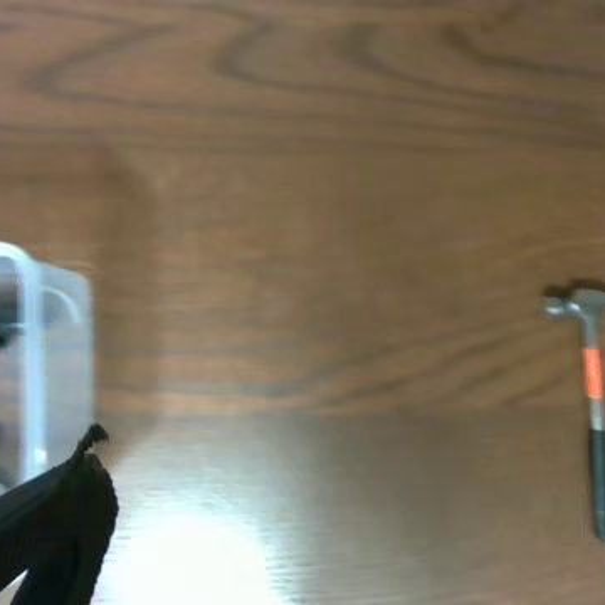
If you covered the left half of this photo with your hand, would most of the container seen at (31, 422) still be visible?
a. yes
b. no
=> b.
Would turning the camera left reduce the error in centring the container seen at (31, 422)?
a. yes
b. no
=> a.
